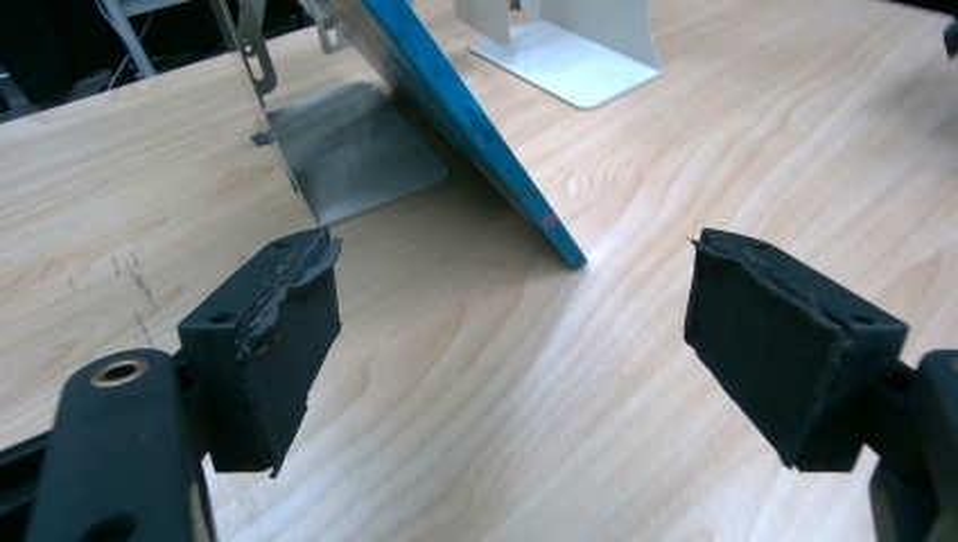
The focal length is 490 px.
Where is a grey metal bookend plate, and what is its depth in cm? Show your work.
Pixel: (360, 161)
Endpoints: (291, 172), (409, 127)
Apparent span = √((409 - 291)² + (172 - 127)²) = 126 px
Real span ≈ 8.2 cm
Distance from the camera = focal length · real span / apparent span = 490 · 8.2 / 126 = 31.9 cm
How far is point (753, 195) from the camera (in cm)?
27.5
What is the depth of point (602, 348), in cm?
21.0
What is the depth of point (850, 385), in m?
0.07
